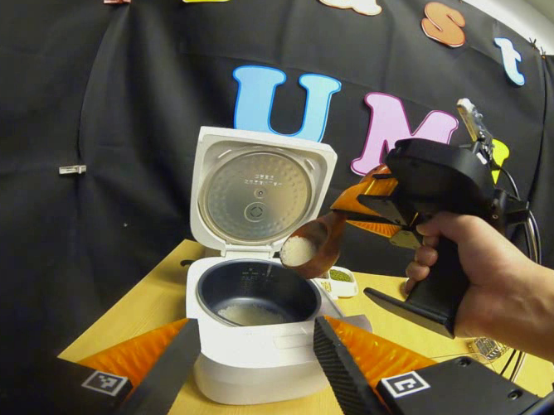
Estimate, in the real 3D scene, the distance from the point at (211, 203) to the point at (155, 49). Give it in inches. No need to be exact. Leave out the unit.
27
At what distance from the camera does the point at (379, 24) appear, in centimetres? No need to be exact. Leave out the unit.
64
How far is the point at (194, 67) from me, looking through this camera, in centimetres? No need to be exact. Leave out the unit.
70
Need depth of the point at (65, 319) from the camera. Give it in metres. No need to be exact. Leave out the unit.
0.65
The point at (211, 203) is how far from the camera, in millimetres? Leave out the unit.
428
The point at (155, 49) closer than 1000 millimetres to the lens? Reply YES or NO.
YES.
